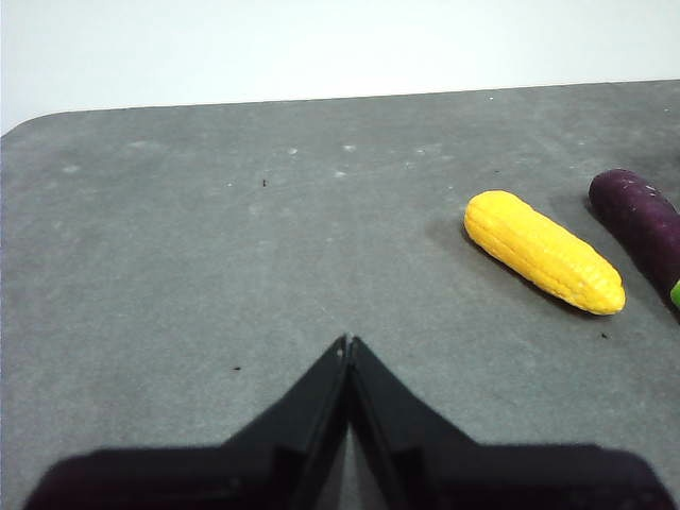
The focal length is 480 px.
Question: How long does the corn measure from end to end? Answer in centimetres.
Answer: 12.9 centimeters

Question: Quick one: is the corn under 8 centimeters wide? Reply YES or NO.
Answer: YES

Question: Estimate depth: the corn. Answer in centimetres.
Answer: 31.4 centimeters

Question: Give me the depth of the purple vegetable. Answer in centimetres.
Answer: 35.1 centimeters

